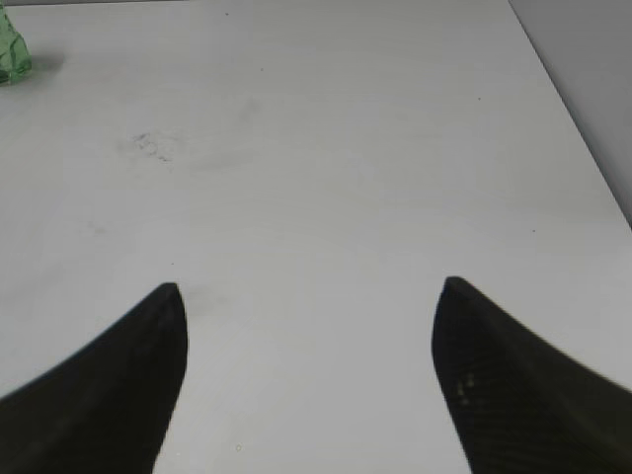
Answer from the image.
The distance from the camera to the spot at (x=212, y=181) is 44.4 cm.
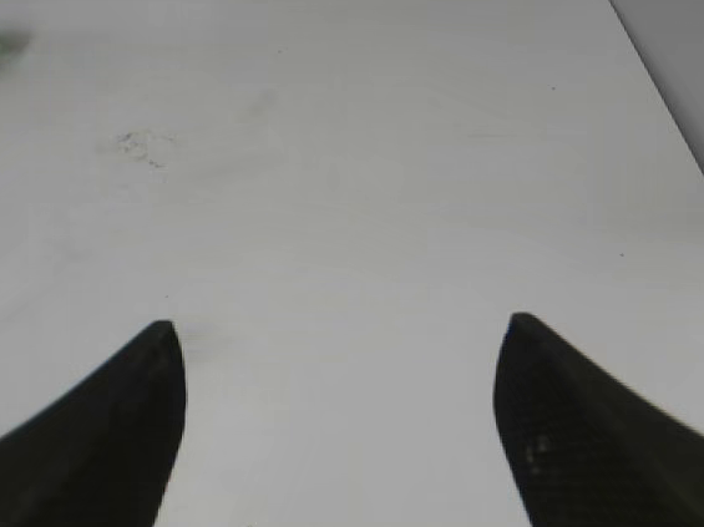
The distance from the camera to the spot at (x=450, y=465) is 33.1 cm.
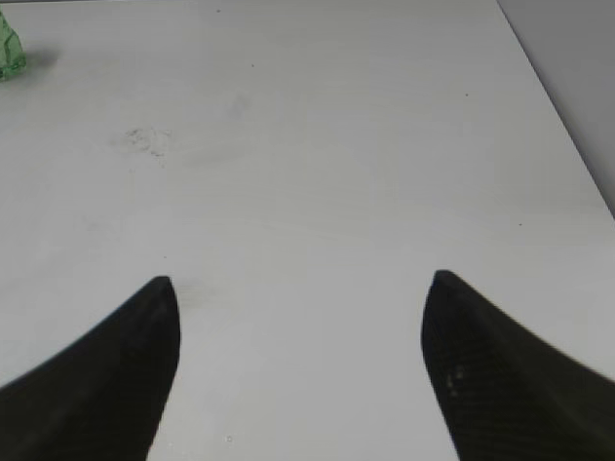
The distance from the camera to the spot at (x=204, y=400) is 32.7 cm.
